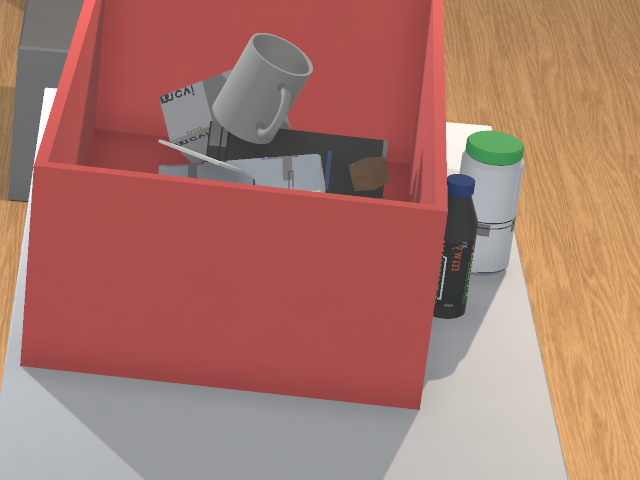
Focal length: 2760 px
depth of the jar seen at (x=493, y=195): 299 centimetres
the mug seen at (x=262, y=88) compared to the point at (x=27, y=156), nearer: the mug seen at (x=262, y=88)
camera depth of the cube seen at (x=369, y=173): 303 centimetres
foreground pick, the point at (x=137, y=350) vs the point at (x=64, y=32): the point at (x=137, y=350)
distance between the bottle seen at (x=457, y=248) and the cube seen at (x=369, y=173): 18 centimetres
the point at (x=635, y=79)/the point at (x=138, y=156) farther from lens: the point at (x=635, y=79)
